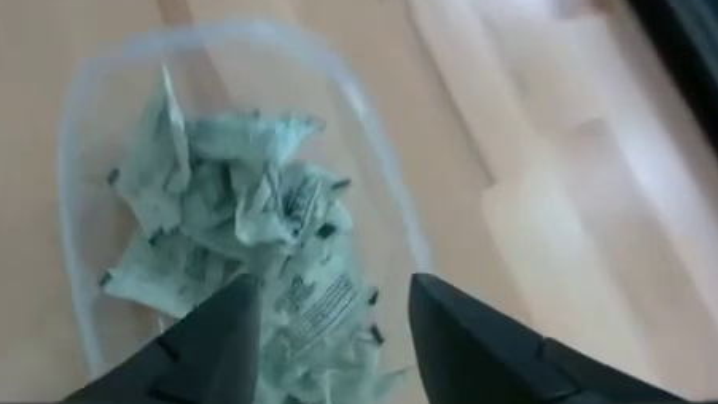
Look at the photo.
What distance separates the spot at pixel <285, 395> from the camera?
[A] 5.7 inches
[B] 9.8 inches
A
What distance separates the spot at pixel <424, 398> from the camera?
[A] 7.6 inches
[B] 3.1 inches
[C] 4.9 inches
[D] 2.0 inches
A
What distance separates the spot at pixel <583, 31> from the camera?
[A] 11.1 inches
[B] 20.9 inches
A
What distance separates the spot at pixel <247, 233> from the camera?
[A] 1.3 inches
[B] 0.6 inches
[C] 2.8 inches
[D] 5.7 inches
D
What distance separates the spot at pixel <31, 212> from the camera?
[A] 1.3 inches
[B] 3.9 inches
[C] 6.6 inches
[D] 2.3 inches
C
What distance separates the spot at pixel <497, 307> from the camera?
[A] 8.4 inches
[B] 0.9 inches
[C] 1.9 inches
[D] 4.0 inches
A
